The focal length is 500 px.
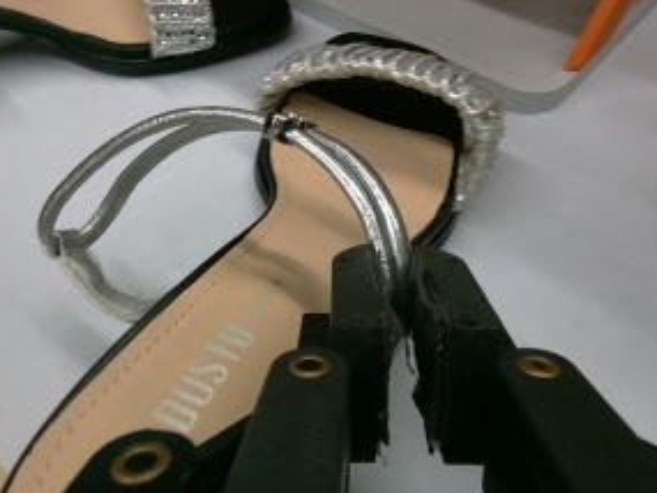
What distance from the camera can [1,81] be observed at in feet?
0.847

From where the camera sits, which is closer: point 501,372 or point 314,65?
point 501,372

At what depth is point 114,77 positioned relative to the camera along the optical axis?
0.851ft

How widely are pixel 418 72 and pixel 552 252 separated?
0.274 ft

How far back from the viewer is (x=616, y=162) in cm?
21.5

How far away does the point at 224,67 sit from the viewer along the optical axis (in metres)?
0.262

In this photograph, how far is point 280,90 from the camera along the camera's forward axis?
19.9cm

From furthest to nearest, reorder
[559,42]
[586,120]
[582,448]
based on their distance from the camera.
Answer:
[559,42], [586,120], [582,448]

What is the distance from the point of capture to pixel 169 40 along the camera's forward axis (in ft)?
0.802

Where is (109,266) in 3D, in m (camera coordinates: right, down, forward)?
(-0.081, 0.007, 0.188)

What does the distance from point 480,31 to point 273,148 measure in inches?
5.74

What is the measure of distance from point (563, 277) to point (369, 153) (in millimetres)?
86

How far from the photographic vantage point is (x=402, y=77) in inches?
6.93

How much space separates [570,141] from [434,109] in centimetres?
7.1

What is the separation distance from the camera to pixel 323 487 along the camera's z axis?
0.168ft

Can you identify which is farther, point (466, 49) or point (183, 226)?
point (466, 49)

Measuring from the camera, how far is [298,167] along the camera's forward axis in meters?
0.185

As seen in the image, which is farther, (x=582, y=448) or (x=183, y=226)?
(x=183, y=226)

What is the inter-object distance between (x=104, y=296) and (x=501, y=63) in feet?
0.675

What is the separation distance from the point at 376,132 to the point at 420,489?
0.131m

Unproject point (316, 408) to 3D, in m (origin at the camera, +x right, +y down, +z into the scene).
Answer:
(-0.001, 0.020, 0.062)

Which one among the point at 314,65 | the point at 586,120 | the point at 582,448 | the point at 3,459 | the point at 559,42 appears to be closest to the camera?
the point at 582,448

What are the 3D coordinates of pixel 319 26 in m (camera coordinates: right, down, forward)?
(-0.005, -0.124, 0.285)
